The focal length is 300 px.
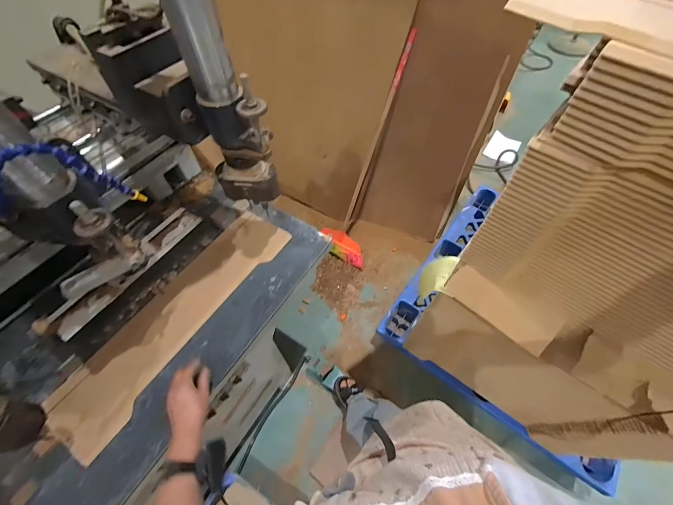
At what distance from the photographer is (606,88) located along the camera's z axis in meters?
0.399

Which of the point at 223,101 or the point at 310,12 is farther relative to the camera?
the point at 310,12

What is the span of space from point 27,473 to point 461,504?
83.5 cm

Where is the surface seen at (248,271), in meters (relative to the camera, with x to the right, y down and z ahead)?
(-0.244, 0.051, 0.834)

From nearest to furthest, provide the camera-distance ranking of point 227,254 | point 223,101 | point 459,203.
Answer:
point 223,101, point 227,254, point 459,203

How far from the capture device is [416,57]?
68.58 inches

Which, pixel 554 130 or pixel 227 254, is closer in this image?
pixel 554 130

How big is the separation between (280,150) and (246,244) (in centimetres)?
105.7

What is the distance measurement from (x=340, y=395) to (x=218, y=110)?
1188 millimetres

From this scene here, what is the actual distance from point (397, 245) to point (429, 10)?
1.277 metres

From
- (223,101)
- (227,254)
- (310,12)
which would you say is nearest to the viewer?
(223,101)

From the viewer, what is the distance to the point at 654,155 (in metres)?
0.409

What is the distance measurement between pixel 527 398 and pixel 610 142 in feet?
5.678

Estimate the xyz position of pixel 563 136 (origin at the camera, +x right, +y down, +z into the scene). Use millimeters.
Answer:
(347, -178, 462)

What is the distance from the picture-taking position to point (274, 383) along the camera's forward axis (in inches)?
49.57

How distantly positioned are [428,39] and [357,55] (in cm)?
40.0

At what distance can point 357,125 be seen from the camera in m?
1.754

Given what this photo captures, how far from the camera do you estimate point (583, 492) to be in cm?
120.4

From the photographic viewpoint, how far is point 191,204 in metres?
0.972

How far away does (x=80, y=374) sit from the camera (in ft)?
2.235

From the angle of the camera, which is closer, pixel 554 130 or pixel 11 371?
pixel 554 130

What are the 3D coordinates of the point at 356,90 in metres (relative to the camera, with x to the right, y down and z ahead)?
(0.111, -0.924, 1.717)

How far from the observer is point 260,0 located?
58.80 inches
